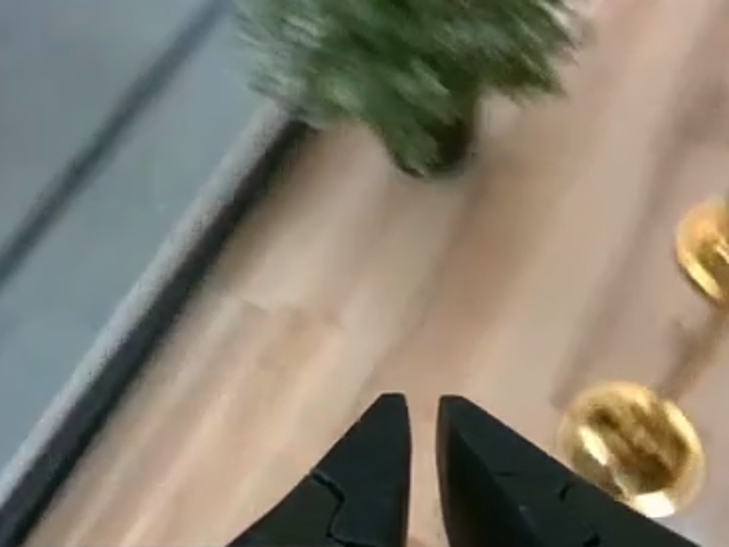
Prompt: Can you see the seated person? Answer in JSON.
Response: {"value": false}

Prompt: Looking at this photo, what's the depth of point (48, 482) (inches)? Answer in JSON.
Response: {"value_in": 14.5}

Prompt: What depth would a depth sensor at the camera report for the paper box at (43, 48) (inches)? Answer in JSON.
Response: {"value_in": null}

